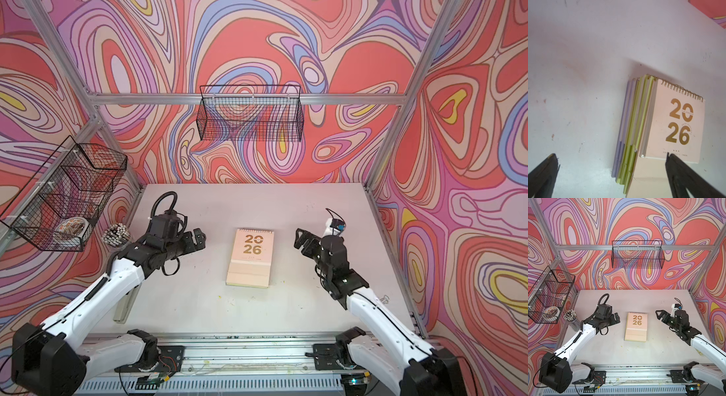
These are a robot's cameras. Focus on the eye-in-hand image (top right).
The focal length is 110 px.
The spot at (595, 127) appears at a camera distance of 22.9 cm.
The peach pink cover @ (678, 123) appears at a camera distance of 24.3 cm.
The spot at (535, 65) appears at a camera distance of 17.8 cm.
